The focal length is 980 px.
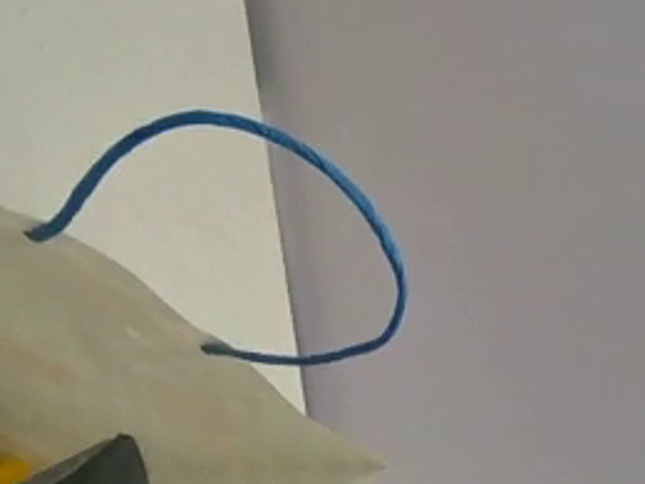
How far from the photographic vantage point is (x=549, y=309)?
0.650 metres

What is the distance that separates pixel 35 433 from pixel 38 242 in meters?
0.210

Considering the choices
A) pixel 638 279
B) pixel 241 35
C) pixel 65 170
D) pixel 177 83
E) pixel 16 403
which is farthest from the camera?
pixel 241 35

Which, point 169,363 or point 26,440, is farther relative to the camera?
point 26,440

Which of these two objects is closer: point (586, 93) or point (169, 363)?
point (169, 363)

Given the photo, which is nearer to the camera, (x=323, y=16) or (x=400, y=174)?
(x=400, y=174)

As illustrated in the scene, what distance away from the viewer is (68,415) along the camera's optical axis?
45.2cm

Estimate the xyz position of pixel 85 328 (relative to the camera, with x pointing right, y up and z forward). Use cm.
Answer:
(-8.4, -3.2, 35.9)

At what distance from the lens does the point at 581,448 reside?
0.633 metres

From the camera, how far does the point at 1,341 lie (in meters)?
0.388

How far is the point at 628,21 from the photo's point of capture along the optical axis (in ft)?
2.027

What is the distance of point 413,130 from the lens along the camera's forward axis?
724 millimetres

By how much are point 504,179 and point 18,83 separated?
31.7 cm

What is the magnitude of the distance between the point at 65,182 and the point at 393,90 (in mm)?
243

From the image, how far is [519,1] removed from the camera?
0.669 meters

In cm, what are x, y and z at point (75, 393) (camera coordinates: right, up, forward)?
(-10.4, -6.5, 42.5)

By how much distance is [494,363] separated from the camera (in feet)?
2.222

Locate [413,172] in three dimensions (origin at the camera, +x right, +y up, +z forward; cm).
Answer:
(6.8, 5.0, 72.3)

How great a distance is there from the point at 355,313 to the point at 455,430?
4.82 inches

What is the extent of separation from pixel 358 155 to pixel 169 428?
0.367 metres

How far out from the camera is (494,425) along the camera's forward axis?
2.219ft

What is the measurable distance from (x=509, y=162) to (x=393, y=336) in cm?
15.9

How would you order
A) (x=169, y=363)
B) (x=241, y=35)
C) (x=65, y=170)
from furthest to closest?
(x=241, y=35) > (x=65, y=170) > (x=169, y=363)
